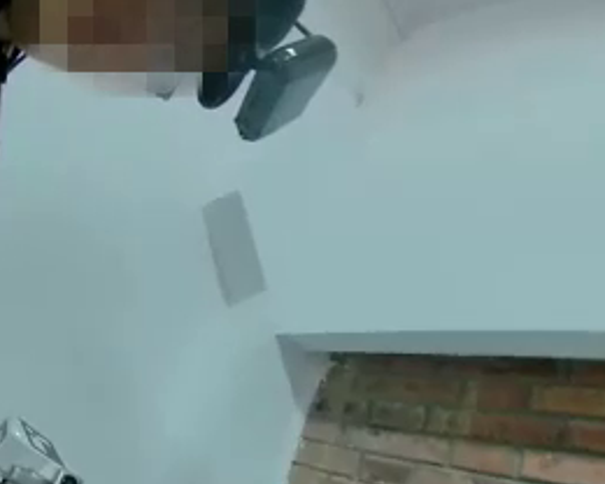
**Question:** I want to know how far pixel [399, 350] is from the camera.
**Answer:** 61.7 cm

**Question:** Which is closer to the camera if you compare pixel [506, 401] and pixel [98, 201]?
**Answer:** Pixel [506, 401]

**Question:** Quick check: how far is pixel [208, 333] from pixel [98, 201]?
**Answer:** 34.9 cm

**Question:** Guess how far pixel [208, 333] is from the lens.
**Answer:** 78.4 cm

